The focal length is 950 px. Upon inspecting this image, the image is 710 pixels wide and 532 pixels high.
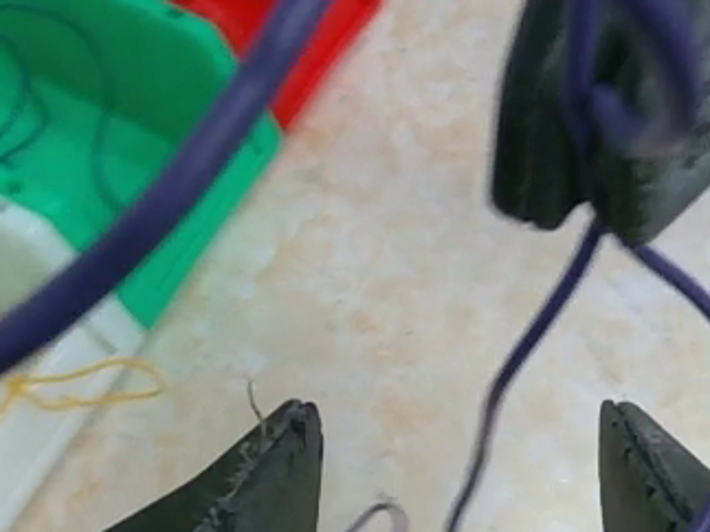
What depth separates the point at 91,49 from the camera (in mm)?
459

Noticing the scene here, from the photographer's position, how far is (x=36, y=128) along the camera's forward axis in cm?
47.4

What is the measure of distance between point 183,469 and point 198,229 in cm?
10.2

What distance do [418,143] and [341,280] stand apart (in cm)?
9.9

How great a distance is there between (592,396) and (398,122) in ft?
0.599

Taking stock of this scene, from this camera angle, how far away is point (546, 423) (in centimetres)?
43.3

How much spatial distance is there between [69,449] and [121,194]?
0.128m

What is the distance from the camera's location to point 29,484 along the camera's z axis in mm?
353

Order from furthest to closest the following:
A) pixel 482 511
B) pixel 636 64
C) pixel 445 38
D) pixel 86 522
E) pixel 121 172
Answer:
pixel 445 38, pixel 121 172, pixel 482 511, pixel 86 522, pixel 636 64

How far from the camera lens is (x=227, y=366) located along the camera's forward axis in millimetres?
424

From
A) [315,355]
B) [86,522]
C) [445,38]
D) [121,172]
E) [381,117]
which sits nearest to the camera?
[86,522]

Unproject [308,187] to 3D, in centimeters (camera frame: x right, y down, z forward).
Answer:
(-2.2, -3.9, 48.5)

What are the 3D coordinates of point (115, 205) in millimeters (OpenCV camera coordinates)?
(-110, -28, 458)

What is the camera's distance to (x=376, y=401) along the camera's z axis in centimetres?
42.6

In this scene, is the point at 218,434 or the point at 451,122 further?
the point at 451,122

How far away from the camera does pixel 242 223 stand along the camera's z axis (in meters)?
0.467

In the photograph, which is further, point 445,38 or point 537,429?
point 445,38

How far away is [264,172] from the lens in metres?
0.486

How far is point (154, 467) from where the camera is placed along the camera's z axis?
1.296ft

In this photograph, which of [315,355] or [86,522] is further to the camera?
[315,355]

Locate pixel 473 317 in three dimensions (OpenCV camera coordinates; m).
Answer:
(0.058, 0.025, 0.458)

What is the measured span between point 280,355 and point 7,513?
0.437ft
